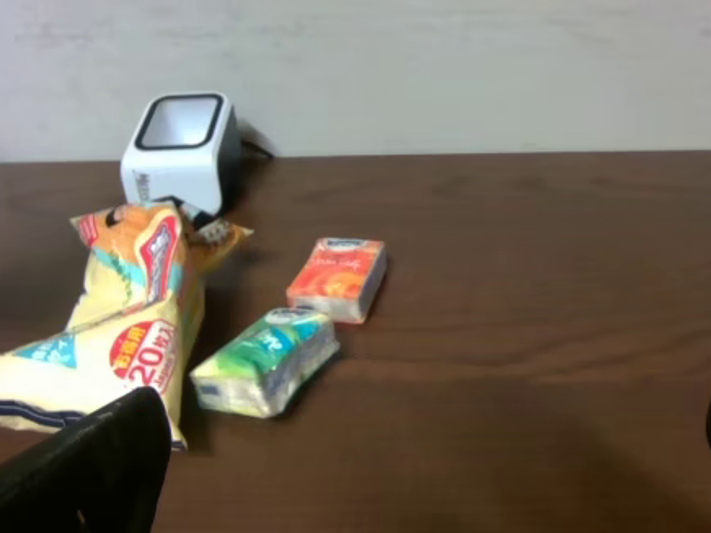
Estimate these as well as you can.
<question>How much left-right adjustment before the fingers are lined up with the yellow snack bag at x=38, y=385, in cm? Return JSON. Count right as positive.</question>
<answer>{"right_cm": -19.3}</answer>
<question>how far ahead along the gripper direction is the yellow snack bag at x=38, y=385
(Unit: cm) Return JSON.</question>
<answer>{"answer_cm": 13.1}</answer>
